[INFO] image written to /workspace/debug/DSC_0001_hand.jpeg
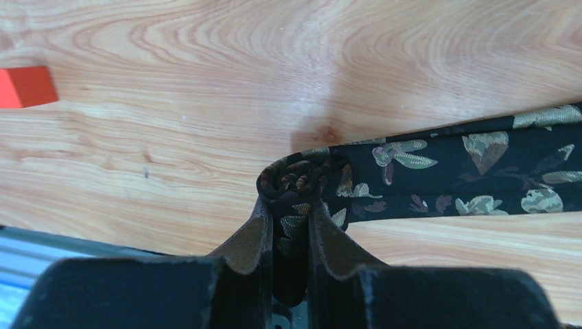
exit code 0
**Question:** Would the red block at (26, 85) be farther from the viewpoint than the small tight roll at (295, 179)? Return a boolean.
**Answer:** true

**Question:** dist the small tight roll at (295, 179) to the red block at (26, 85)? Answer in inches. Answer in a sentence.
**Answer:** They're about 7.5 in apart.

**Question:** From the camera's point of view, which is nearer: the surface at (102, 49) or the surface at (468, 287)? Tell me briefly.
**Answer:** The surface at (468, 287), I think.

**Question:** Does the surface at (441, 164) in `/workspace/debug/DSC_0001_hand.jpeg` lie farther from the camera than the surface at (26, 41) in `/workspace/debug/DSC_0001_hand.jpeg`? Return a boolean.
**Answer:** false

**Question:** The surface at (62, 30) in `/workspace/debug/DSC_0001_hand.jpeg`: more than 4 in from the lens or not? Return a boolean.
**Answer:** true

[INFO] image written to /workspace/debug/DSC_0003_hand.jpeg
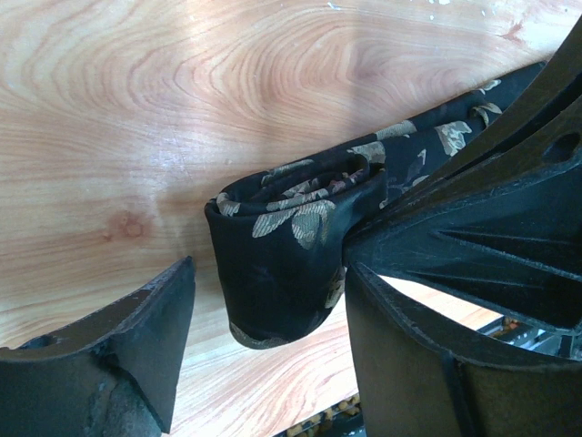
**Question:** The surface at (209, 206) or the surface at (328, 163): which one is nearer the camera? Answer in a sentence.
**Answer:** The surface at (209, 206) is nearer the lens.

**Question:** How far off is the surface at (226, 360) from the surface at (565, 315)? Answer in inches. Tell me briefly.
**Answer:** approx 5.0 in

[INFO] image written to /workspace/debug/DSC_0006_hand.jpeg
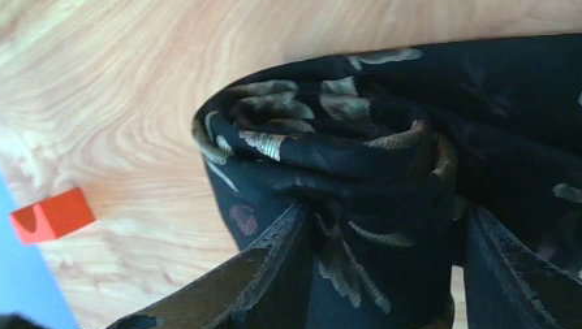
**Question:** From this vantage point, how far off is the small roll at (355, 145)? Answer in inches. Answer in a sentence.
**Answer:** I'd say 4.9 in.

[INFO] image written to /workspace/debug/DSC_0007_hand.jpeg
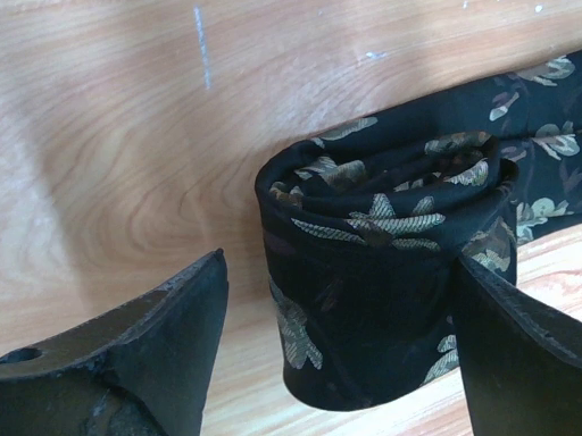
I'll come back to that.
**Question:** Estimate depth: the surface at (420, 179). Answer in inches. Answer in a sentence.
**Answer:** The surface at (420, 179) sits about 5.7 in away.

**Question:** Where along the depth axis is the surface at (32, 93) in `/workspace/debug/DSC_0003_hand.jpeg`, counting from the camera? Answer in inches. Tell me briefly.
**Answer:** Maybe 4.5 in.

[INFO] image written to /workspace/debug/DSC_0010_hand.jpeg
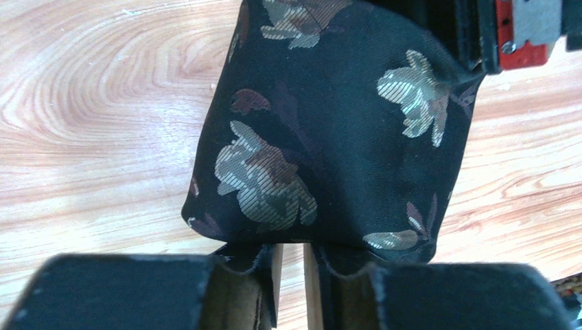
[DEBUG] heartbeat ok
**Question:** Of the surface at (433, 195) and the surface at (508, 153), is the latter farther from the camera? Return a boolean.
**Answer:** true

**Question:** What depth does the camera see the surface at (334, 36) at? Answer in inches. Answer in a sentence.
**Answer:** The surface at (334, 36) sits about 2.9 in away.

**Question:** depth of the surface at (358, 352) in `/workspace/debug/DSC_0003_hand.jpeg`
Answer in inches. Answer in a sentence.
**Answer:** The surface at (358, 352) in `/workspace/debug/DSC_0003_hand.jpeg` sits about 4.7 in away.

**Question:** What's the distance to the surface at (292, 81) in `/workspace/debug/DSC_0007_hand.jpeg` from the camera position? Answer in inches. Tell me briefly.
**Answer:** Maybe 6.1 in.

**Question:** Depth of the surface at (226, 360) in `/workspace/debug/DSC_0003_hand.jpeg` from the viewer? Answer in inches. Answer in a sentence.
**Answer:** I'd say 6.7 in.

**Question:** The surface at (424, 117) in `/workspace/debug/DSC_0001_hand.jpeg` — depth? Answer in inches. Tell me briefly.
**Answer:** 6.4 in, roughly.

